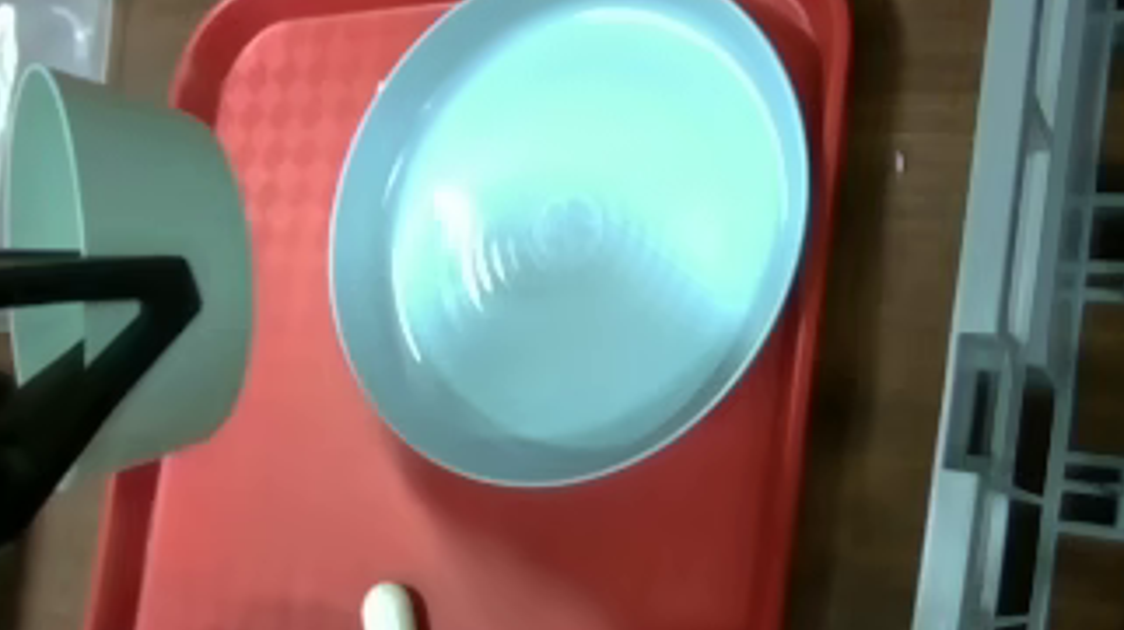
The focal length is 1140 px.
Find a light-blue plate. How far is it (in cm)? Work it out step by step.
Position in the image: (576, 180)
Edges: (379, 409), (758, 30)
Apparent size = sqrt((758 - 379)^2 + (409 - 30)^2) = 536 px
Real size ≈ 18.4 cm
Depth = focal length * real size / apparent size = 1140 * 18.4 / 536 = 39.1 cm
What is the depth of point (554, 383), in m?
0.394
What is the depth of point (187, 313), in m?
0.285
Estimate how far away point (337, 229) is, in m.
0.426
